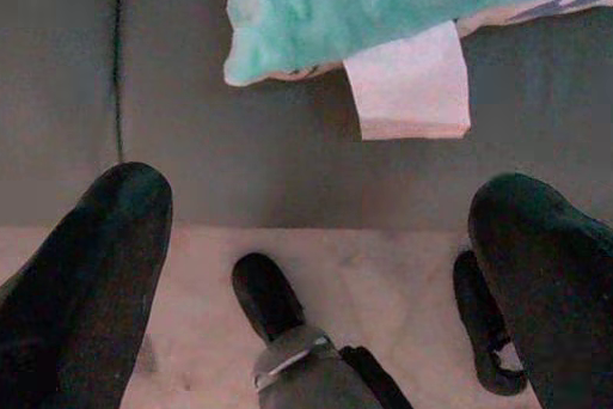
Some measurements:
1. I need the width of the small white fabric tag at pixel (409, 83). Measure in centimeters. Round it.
4 centimeters
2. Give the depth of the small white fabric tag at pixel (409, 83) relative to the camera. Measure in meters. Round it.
0.18 meters
